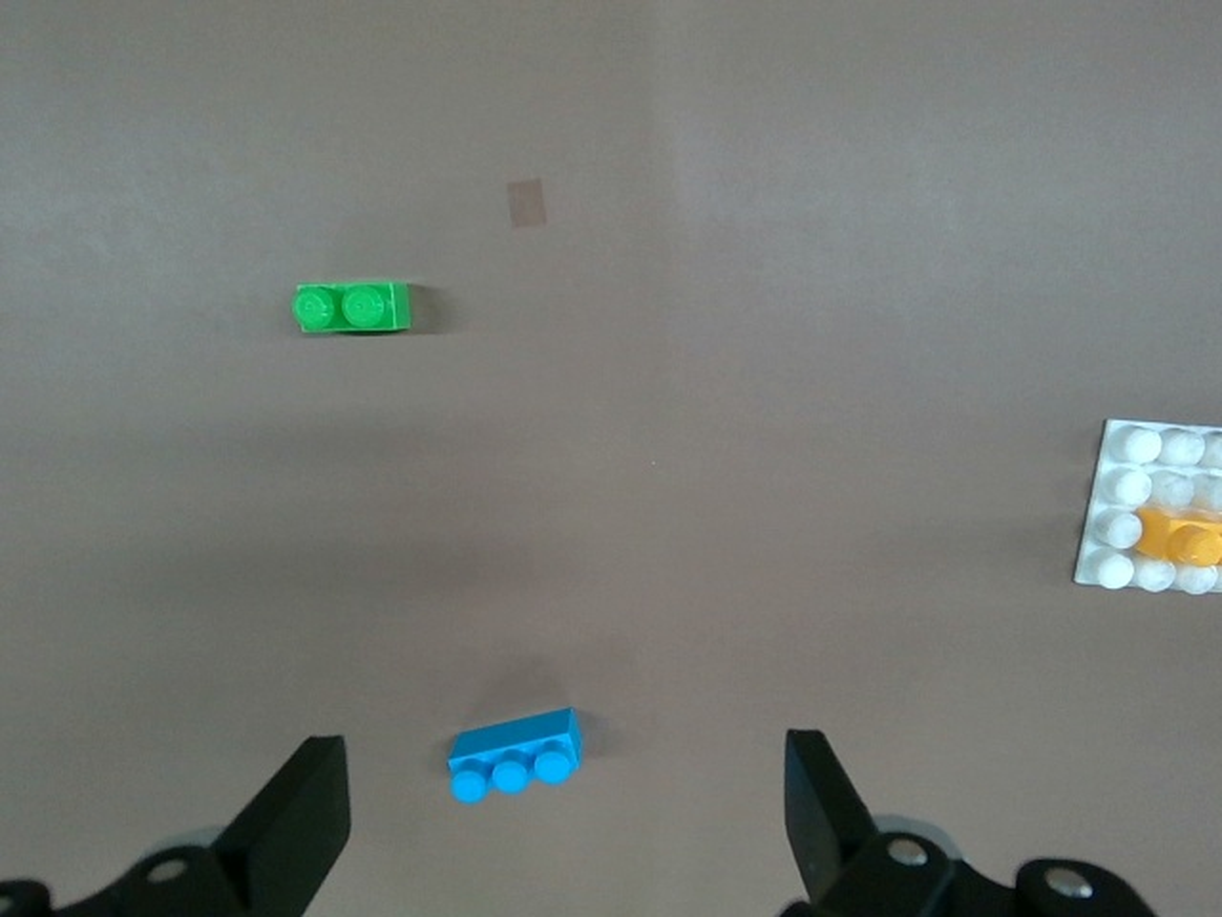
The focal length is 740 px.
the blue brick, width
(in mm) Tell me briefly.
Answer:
Width-wise, the blue brick comes in at 55 mm.
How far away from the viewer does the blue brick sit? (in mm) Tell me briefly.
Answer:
The estimated depth of the blue brick from the camera is 552 mm.
